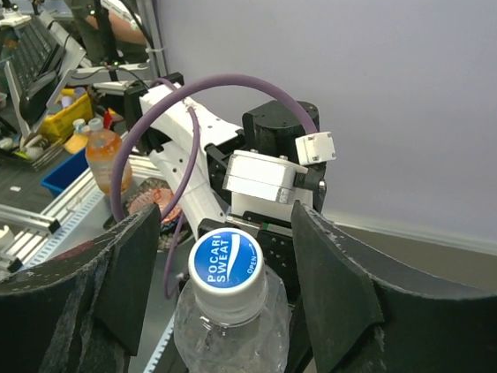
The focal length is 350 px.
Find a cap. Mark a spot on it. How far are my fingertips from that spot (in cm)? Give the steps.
Where the fingertips would meet: at (226, 210), depth ≈ 14.9 cm
Cap: at (228, 273), depth ≈ 12.6 cm
Ahead = object depth − fingertip depth = 12.6 − 14.9 = -2.3 cm
Right of the fingertips ≈ 0.1 cm
Down from the fingertips ≈ 2.0 cm
Straight-line distance = √(ahead² + right² + down²) = √((-2.3)² + 0.1² + 2.0²) = 3.0 cm
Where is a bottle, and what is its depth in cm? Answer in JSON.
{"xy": [231, 315], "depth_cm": 13.5}
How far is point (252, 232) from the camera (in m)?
0.244
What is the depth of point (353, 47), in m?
0.617
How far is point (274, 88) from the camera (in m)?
0.211
